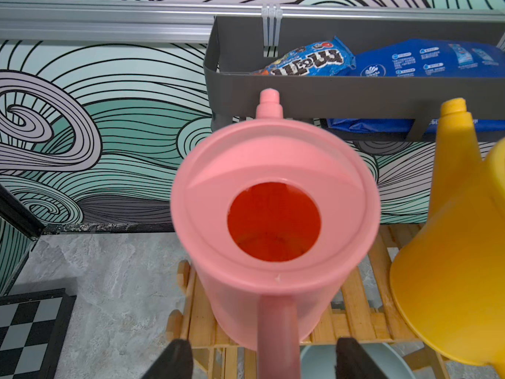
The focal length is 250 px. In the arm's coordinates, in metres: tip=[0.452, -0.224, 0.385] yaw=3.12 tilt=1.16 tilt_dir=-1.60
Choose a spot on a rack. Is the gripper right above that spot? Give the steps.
Rack: pixel (364, 323)
Spot straight below the gripper: (263, 350)
Offset right in the picture ≈ 0.084 m
Offset up in the picture ≈ 0.039 m
Picture right, in the arm's axes = (cos(yaw), sin(yaw)) = (cos(3.12), sin(3.12)) = (-1.000, 0.022)
Picture up, in the arm's axes = (-sin(yaw), cos(yaw)) = (-0.022, -1.000)
Move = offset right * picture right + offset up * picture up = 0.084 * (-1.000, 0.022) + 0.039 * (-0.022, -1.000) = (-0.085, -0.037) m
Target = tip + move = (0.452, -0.224) + (-0.085, -0.037) = (0.367, -0.261) m
Distance to move = sqrt((-0.085)^2 + (-0.037)^2) = 0.093 m
Lined up (within 0.02 m)? 0.093 >= 0.02, so no
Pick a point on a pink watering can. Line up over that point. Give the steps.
Pink watering can: pixel (251, 183)
Spot straight below the gripper: (263, 350)
Offset right in the picture ≈ -0.006 m
Offset up in the picture ≈ 0.061 m
Picture right, in the arm's axes = (cos(yaw), sin(yaw)) = (cos(3.12), sin(3.12)) = (-1.000, 0.022)
Picture up, in the arm's axes = (-sin(yaw), cos(yaw)) = (-0.022, -1.000)
Move = offset right * picture right + offset up * picture up = -0.006 * (-1.000, 0.022) + 0.061 * (-0.022, -1.000) = (0.005, -0.061) m
Target = tip + move = (0.452, -0.224) + (0.005, -0.061) = (0.457, -0.285) m
Distance to move = sqrt(0.005^2 + (-0.061)^2) = 0.061 m
Lined up before moving (within 0.02 m)? 0.061 >= 0.02, so no
